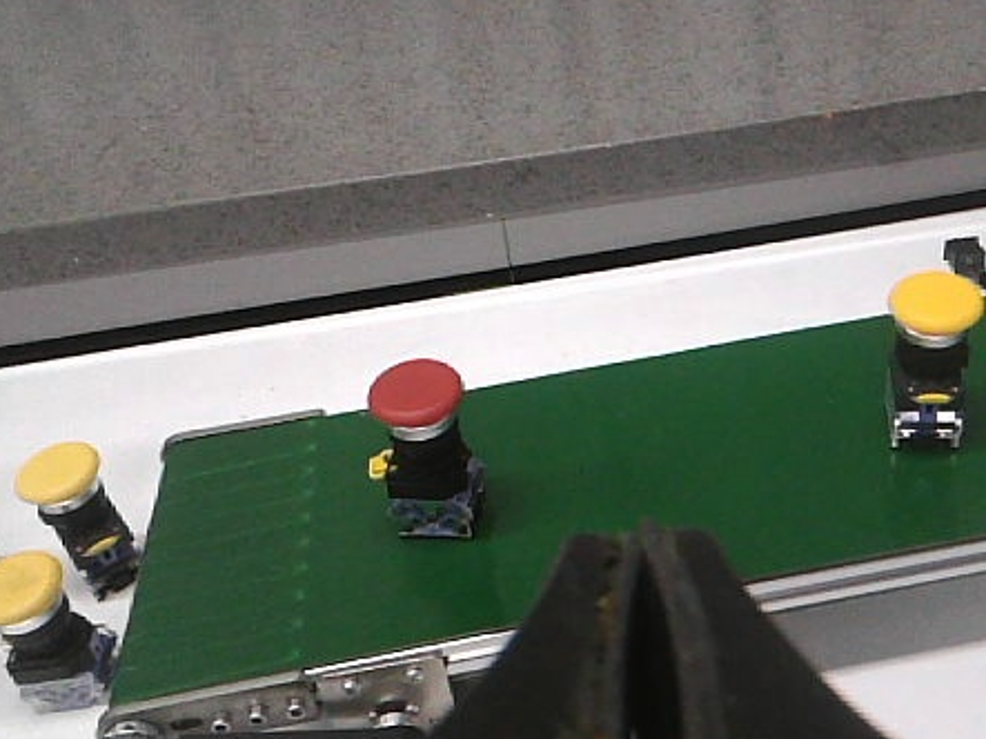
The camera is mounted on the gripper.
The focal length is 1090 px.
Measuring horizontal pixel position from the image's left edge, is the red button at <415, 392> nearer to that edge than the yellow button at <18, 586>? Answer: no
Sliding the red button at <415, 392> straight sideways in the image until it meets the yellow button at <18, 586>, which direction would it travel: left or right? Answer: left
